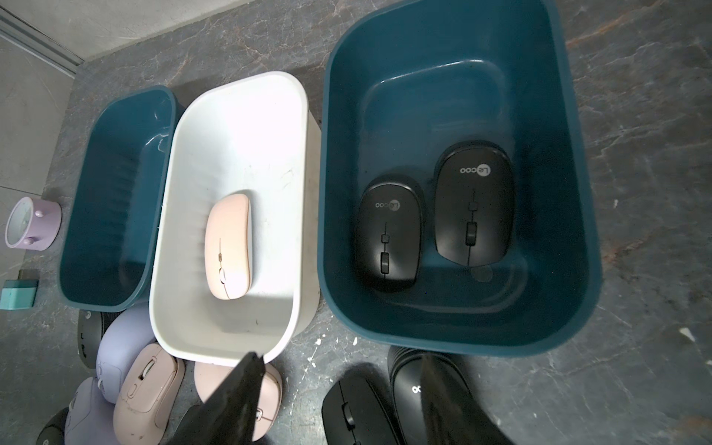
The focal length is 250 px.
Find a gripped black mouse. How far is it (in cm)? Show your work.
Pixel: (354, 418)
Opposite edges: (321, 410), (383, 410)
Apparent span = 383 - 321 = 62 px
Physical span ≈ 5.4 cm
Depth = focal length · physical span / apparent span = 250 · 5.4 / 62 = 21.8 cm
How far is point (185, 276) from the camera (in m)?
0.264
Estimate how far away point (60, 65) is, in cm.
53.4
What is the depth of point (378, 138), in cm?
25.4
